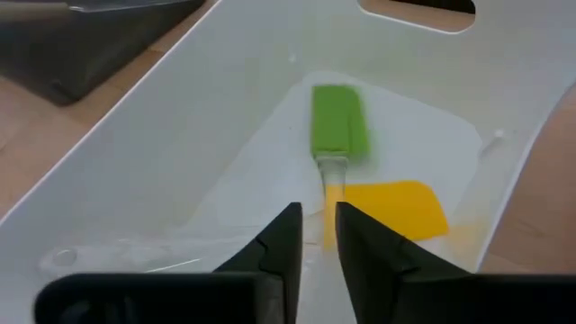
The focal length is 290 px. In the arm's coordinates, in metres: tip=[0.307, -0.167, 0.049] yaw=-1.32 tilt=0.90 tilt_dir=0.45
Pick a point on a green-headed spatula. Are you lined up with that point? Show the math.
Green-headed spatula: pixel (337, 121)
Where the gripper would land if lowered vertically: (332, 242)
Error right in the image ≈ 0.010 m
Error up in the image ≈ 0.066 m
Image right, in the arm's axes = (cos(yaw), sin(yaw)) = (cos(-1.32), sin(-1.32)) = (0.248, -0.969)
Image up, in the arm's axes = (-sin(yaw), cos(yaw)) = (0.969, 0.248)
Move = error right × image right + error up × image up = 0.010 × (0.248, -0.969) + 0.066 × (0.969, 0.248) = (0.066, 0.007) m
Target = tip + move = (0.307, -0.167) + (0.066, 0.007) = (0.373, -0.160) m
Length of the move = √(0.066² + 0.007²) = 0.066 m
Lined up (within 0.02 m)? 0.066 ≥ 0.02, so no
